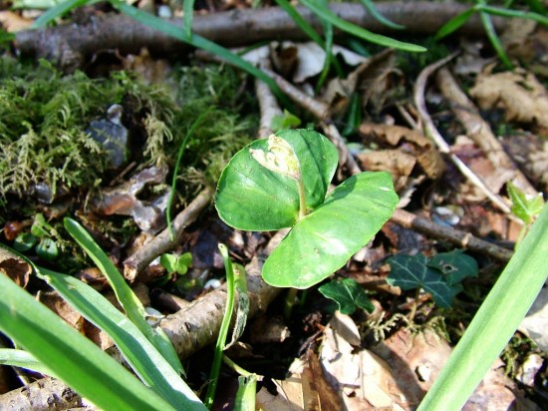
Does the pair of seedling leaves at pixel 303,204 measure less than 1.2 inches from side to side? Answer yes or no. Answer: No
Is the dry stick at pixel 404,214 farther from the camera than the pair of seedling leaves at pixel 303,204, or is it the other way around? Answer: The dry stick
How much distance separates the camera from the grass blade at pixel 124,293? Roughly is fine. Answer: Around 9 inches
